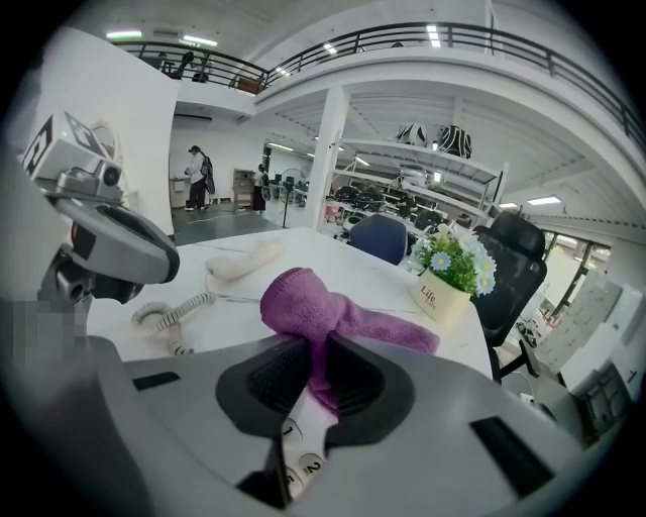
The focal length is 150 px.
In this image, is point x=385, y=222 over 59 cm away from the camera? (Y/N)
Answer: Y
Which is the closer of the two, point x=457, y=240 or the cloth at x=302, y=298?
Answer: the cloth at x=302, y=298
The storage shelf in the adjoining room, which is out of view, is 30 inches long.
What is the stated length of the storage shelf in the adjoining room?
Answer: 30 inches
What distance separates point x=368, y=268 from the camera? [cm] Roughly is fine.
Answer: roughly 43 cm
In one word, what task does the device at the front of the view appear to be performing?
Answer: Grasping
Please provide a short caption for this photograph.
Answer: Gripper holding a purple cloth
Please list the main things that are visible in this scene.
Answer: The view shows a gripper, a purple cloth, a white table, a potted plant with flowers, a coiled cord, chairs and people in the background.
